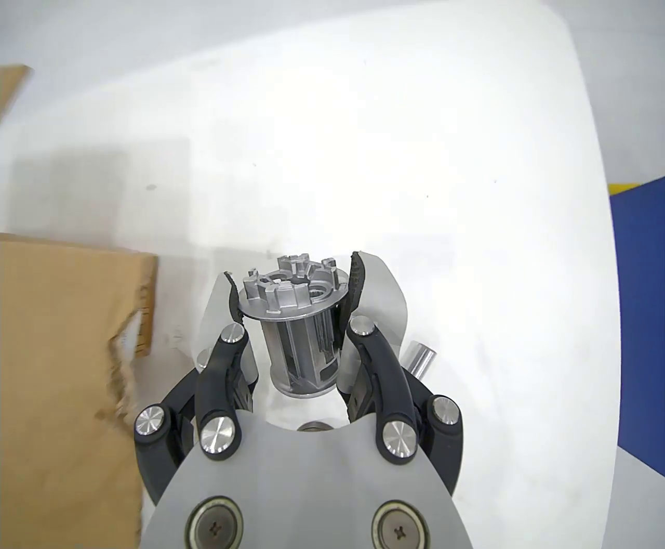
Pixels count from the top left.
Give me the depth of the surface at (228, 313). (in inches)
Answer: 3.7 inches
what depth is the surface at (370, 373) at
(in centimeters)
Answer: 7.2 centimeters
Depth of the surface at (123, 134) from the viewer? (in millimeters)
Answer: 278 millimeters
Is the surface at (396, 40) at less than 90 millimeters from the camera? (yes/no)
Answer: No
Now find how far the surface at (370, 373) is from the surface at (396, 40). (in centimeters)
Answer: 30.0 centimeters
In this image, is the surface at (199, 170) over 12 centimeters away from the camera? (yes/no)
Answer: Yes
